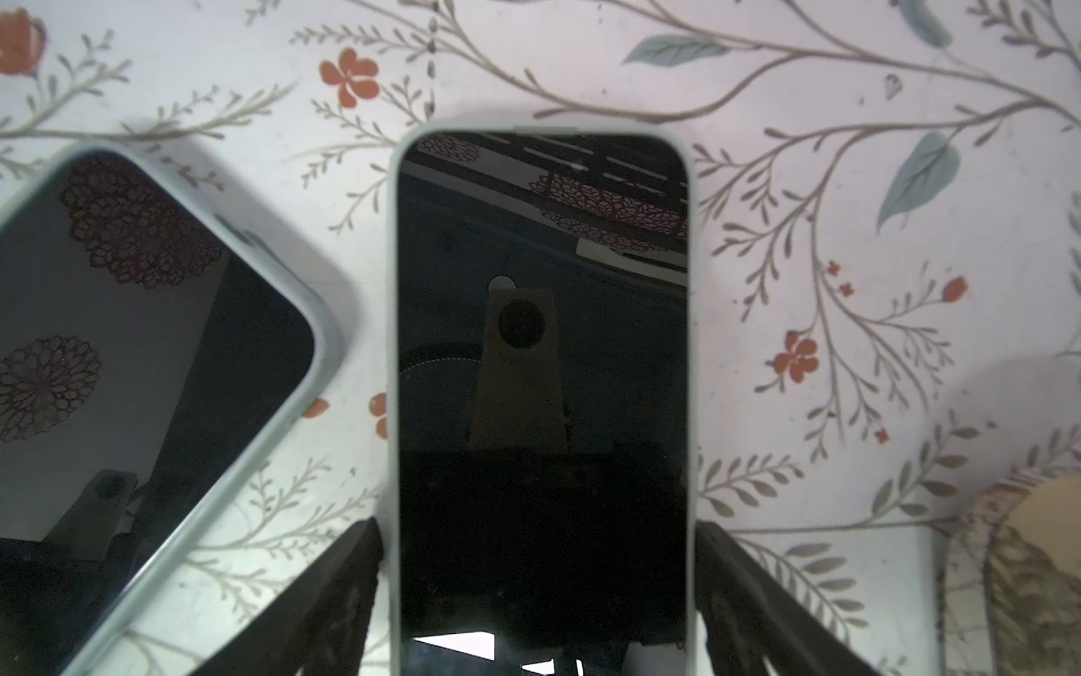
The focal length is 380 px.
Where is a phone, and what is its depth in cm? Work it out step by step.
Position in the image: (542, 543)
Edges: (391, 402), (687, 401)
Apparent size = √((687 - 391)² + (402 - 401)²) = 296 px
True size ≈ 7.7 cm
Distance = focal length · true size / apparent size = 380 · 7.7 / 296 = 9.9 cm
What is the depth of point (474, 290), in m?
0.097
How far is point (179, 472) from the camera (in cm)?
9.0
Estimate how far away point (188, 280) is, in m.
0.089
